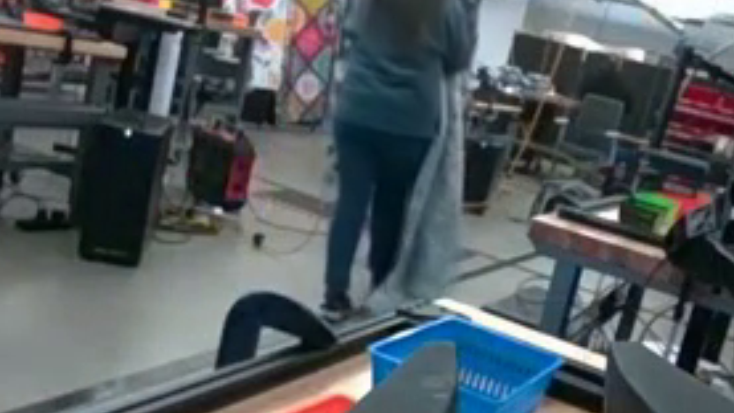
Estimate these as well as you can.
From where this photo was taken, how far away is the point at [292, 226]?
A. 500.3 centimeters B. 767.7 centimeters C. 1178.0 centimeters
A
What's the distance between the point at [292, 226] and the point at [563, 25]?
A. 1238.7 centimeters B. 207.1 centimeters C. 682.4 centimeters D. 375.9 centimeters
B
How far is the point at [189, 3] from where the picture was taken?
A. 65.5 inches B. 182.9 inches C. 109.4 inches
B
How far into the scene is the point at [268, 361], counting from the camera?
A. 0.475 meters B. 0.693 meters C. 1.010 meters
B
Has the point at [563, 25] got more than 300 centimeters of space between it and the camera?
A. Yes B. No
A
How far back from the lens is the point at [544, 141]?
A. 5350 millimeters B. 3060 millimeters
A
